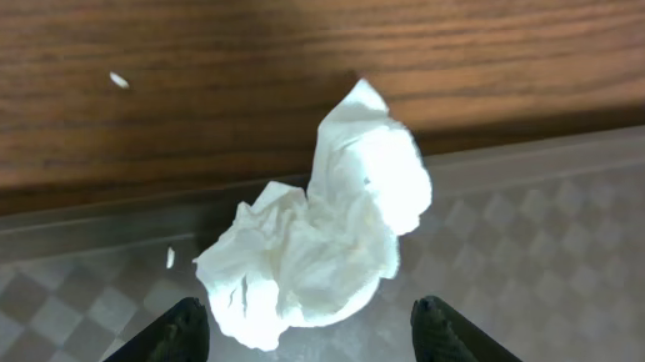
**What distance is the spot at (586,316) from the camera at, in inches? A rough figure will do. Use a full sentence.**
In camera coordinates, the spot at (586,316) has a depth of 7 in.

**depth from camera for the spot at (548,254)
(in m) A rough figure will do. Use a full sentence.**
The spot at (548,254) appears at a camera distance of 0.18 m.

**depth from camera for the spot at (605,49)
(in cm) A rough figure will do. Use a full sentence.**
The distance between the lens and the spot at (605,49) is 19 cm.

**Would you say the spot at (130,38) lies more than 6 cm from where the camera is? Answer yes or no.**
yes

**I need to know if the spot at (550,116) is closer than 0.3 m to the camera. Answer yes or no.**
yes

